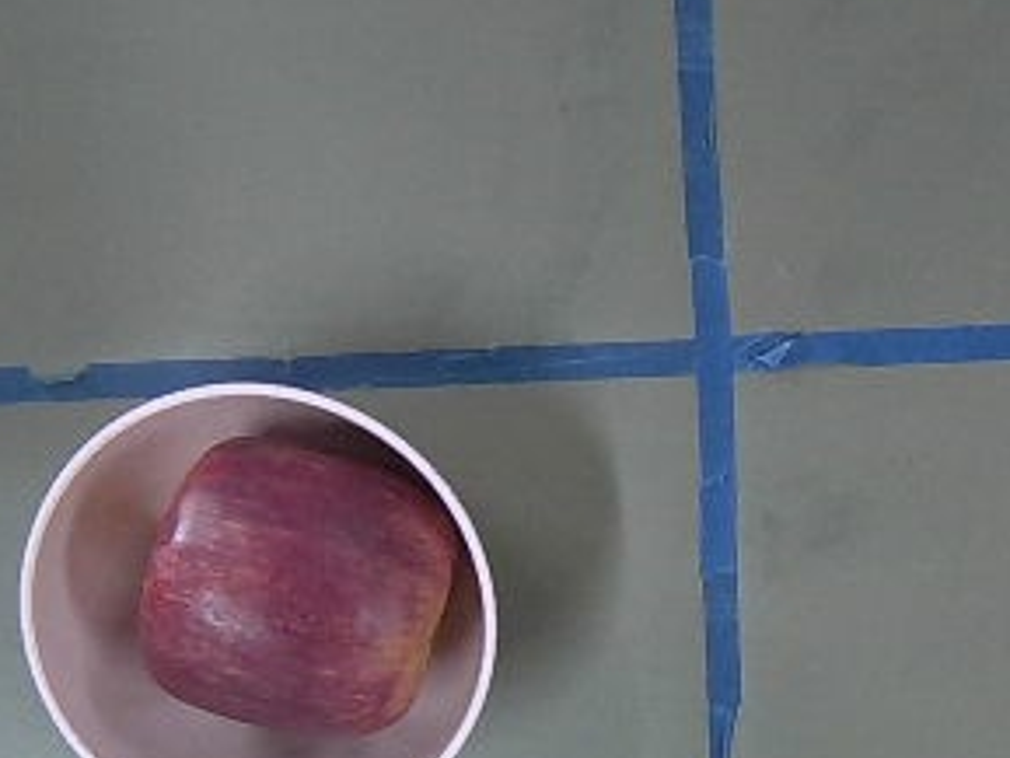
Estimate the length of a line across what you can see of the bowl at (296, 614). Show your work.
Actual size ~ 11.7 cm
Edge pixels: (22, 614), (494, 614)
Size in pixels = 494 - 22 = 472 px
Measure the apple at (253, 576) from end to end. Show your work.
Actual size ~ 7.0 cm
Edge pixels: (155, 547), (433, 630)
Size in pixels = sqrt((433 - 155)**2 + (630 - 547)**2) = 290 px
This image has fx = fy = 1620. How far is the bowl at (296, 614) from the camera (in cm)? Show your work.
Depth = focal length * actual size / size in pixels = 1620 * 11.7 / 472 = 40.2 cm
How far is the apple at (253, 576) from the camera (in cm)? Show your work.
Depth = focal length * actual size / size in pixels = 1620 * 7.0 / 290 = 39.1 cm
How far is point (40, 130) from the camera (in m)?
0.435
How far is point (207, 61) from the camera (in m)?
0.432
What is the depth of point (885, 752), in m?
0.472
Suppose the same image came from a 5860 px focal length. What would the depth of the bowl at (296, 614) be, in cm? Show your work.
Depth = focal length * actual size / size in pixels = 5860 * 11.7 / 472 = 145.3 cm
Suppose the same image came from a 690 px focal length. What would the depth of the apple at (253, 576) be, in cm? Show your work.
Depth = focal length * actual size / size in pixels = 690 * 7.0 / 290 = 16.7 cm
